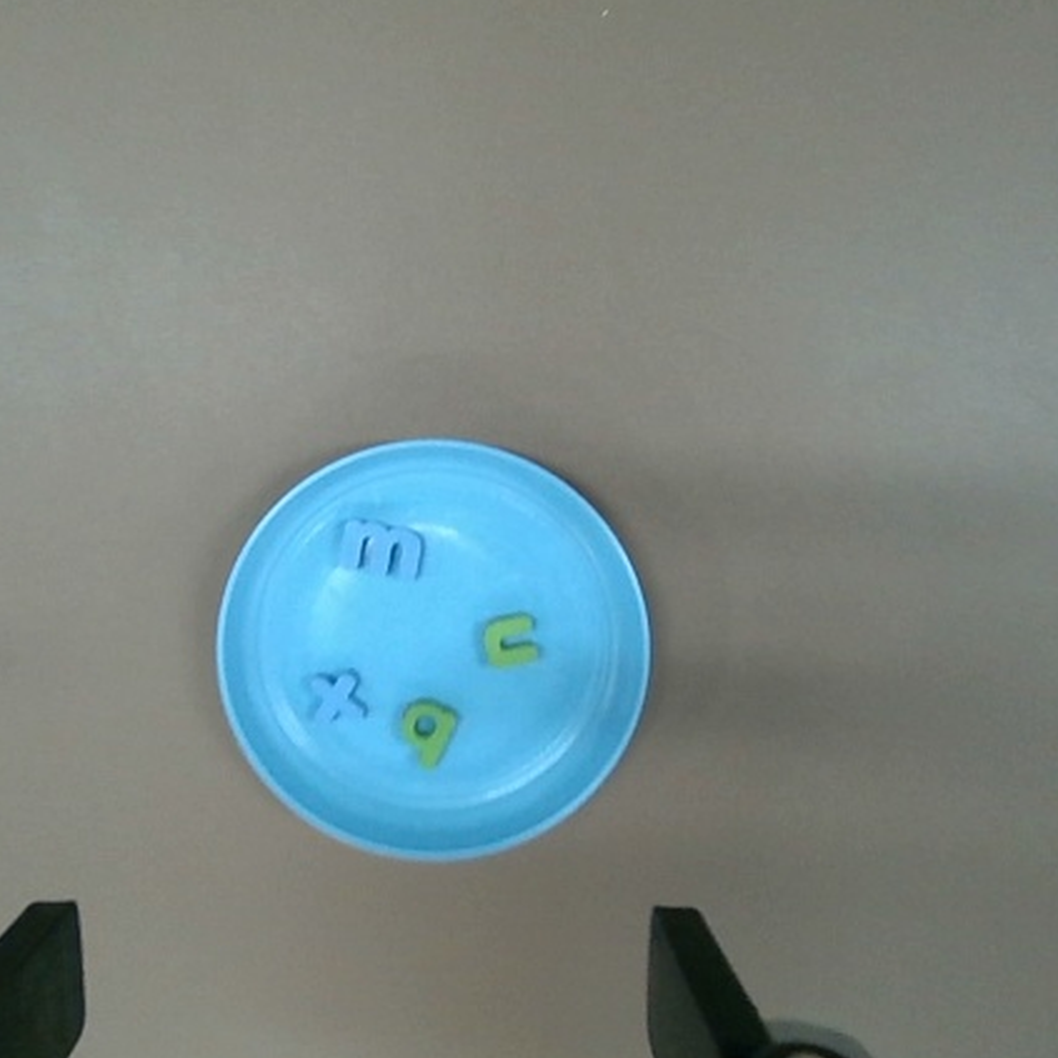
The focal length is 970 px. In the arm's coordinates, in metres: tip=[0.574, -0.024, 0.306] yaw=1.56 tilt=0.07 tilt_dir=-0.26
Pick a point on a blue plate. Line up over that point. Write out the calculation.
Blue plate: at (436, 636)
Where the gripper would land: (416, 624)
Gap right in the image ≈ 0.010 m
Gap up in the image ≈ -0.006 m
Image right, in the arm's axes = (cos(yaw), sin(yaw)) = (cos(1.56), sin(1.56)) = (0.011, 1.000)
Image up, in the arm's axes = (-sin(yaw), cos(yaw)) = (-1.000, 0.011)
Move = gap right * image right + gap up * image up = 0.010 * (0.011, 1.000) + (-0.006) * (-1.000, 0.011) = (0.006, 0.010) m
Target = tip + move = (0.574, -0.024) + (0.006, 0.010) = (0.580, -0.014) m
Length of the move = sqrt(0.006^2 + 0.010^2) = 0.012 m
Lined up to begin with (within 0.02 m)? 0.012 < 0.02, so yes
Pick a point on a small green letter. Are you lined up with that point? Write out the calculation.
Small green letter: at (431, 721)
Where the gripper would land: (416, 624)
Gap right in the image ≈ 0.008 m
Gap up in the image ≈ -0.049 m
Image right, in the arm's axes = (cos(yaw), sin(yaw)) = (cos(1.56), sin(1.56)) = (0.011, 1.000)
Image up, in the arm's axes = (-sin(yaw), cos(yaw)) = (-1.000, 0.011)
Move = gap right * image right + gap up * image up = 0.008 * (0.011, 1.000) + (-0.049) * (-1.000, 0.011) = (0.049, 0.007) m
Target = tip + move = (0.574, -0.024) + (0.049, 0.007) = (0.623, -0.017) m
Length of the move = sqrt(0.049^2 + 0.007^2) = 0.049 m
Lined up (within 0.02 m)? 0.049 >= 0.02, so no
